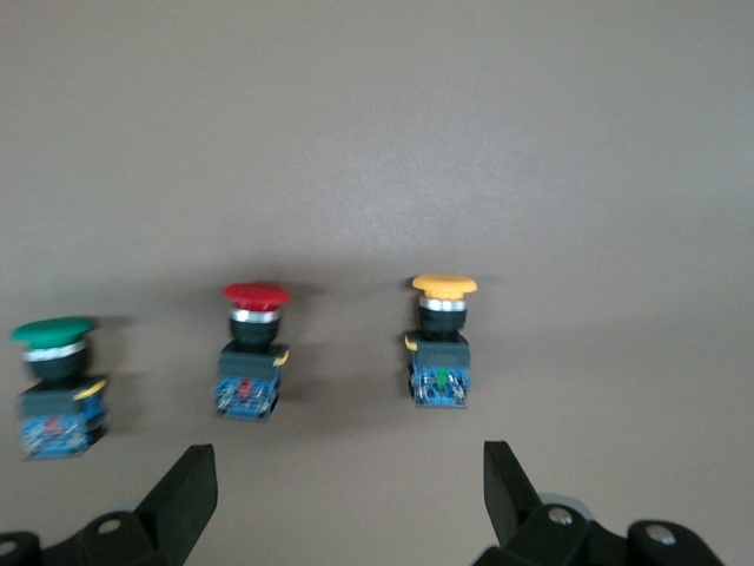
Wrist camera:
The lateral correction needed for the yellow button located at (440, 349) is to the right.
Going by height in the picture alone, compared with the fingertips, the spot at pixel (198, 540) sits lower.
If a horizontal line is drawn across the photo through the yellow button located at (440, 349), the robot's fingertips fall below it.
